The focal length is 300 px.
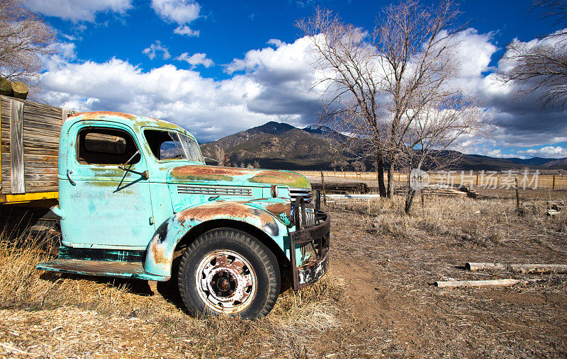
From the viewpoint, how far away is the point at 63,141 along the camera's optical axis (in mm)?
3496

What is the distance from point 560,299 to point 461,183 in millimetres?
30000

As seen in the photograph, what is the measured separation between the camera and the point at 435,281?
446 centimetres

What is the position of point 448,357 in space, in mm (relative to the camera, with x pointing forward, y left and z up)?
(2658, -1477, -1587)

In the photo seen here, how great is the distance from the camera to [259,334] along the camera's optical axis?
9.34 feet

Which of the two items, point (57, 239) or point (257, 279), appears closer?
point (257, 279)

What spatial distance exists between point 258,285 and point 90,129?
274 centimetres

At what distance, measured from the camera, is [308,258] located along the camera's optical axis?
356 cm

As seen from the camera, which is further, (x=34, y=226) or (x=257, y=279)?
(x=34, y=226)

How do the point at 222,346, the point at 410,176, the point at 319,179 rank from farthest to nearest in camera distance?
the point at 319,179
the point at 410,176
the point at 222,346

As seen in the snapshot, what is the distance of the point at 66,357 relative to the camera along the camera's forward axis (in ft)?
7.12

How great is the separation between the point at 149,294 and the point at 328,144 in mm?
10971

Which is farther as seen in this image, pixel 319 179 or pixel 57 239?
pixel 319 179

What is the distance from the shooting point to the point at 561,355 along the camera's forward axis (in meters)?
2.68

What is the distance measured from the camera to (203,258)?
3.06m

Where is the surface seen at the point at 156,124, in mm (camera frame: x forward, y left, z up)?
(3781, 1606, 702)

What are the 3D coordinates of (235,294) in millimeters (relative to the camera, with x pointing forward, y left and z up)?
(3047, 489, -1174)

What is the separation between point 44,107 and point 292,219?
11.7 ft

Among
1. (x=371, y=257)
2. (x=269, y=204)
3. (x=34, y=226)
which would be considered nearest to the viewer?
(x=269, y=204)

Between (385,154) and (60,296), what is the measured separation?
10166 millimetres

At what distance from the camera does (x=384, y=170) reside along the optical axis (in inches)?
534

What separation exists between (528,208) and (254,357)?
12514 millimetres

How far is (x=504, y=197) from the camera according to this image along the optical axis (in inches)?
704
